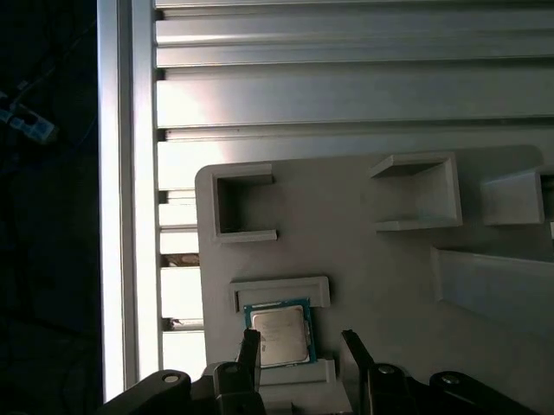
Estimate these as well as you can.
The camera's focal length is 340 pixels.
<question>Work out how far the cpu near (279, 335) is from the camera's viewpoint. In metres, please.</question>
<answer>about 0.193 m</answer>
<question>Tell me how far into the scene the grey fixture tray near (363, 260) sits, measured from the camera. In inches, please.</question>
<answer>about 8.2 in</answer>
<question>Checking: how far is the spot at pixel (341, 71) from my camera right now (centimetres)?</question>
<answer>about 22.1 cm</answer>
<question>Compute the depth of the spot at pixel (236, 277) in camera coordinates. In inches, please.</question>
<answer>about 8.2 in</answer>
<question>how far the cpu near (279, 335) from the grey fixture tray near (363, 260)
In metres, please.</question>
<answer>about 0.068 m</answer>
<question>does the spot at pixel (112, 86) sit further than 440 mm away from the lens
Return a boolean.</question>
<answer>false</answer>
